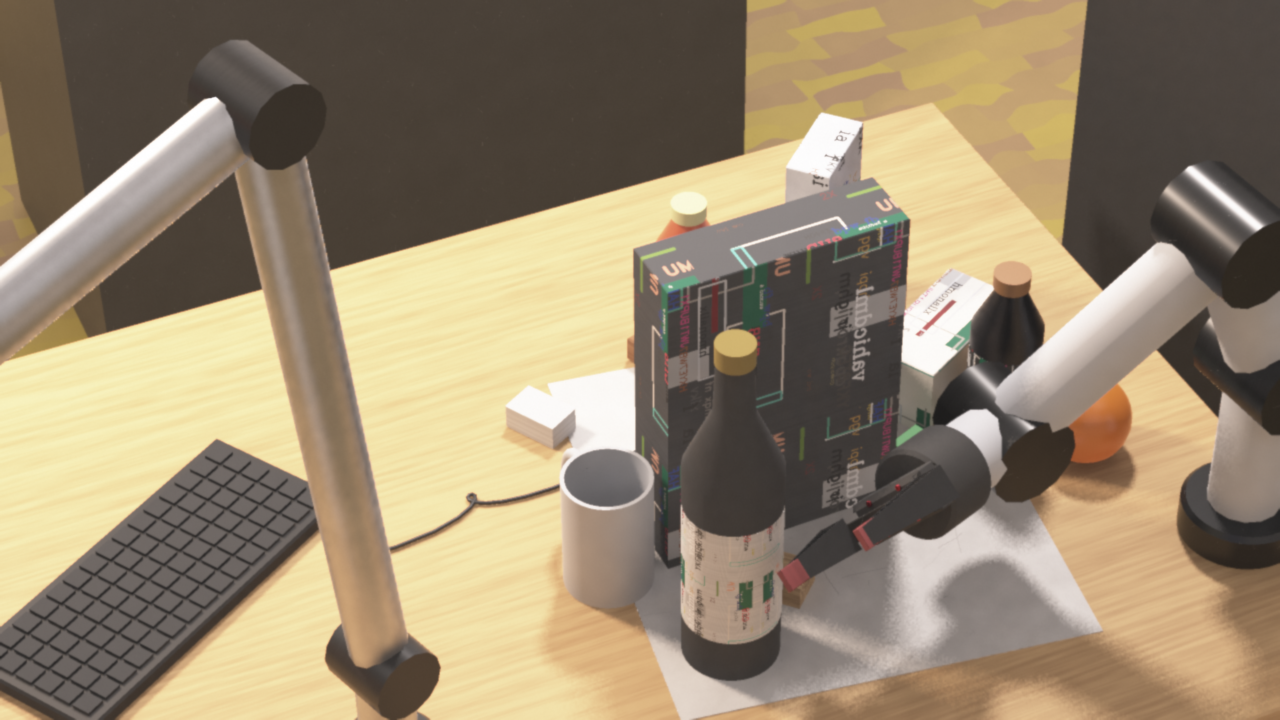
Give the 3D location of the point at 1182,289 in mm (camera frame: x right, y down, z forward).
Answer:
(389, -51, 2166)

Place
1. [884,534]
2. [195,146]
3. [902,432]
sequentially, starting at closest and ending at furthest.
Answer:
1. [195,146]
2. [884,534]
3. [902,432]

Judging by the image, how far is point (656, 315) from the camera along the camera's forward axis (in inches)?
87.35

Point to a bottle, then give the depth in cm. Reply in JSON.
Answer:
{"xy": [732, 526], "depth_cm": 216.9}

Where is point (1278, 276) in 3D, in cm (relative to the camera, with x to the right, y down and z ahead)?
(45.6, -6.0, 215.5)

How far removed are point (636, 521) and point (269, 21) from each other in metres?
1.490

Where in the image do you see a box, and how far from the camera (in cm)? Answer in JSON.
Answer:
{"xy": [805, 329], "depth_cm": 226.9}

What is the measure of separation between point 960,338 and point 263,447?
579 millimetres

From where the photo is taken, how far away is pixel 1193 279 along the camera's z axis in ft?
7.084

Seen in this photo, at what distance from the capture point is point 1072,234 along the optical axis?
119.08 inches

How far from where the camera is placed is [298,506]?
240.0 cm

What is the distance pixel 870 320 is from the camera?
2294 mm

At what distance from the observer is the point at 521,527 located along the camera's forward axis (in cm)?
240.4

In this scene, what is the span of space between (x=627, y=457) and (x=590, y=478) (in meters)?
0.037

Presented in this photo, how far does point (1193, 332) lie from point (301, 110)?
4.308 feet

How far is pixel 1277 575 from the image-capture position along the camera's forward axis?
2.356 meters

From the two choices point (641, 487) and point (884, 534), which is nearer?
point (884, 534)

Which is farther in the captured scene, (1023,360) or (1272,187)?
(1272,187)

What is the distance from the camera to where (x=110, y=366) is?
8.392ft
